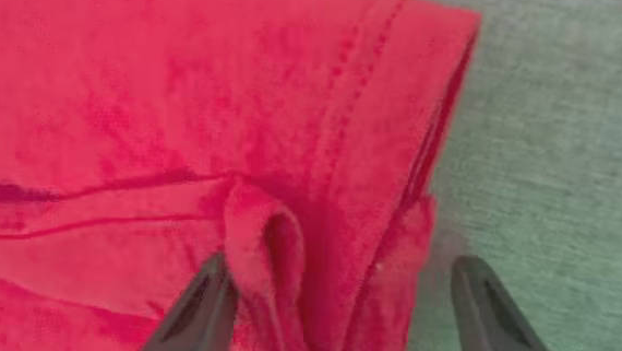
depth reading for pixel (395, 304) = 3.9 in
sensor-to-pixel (11, 95) distance = 4.6 in
camera depth of pixel (467, 172) = 4.0 in
pixel (165, 292) distance from viewpoint = 4.3 in
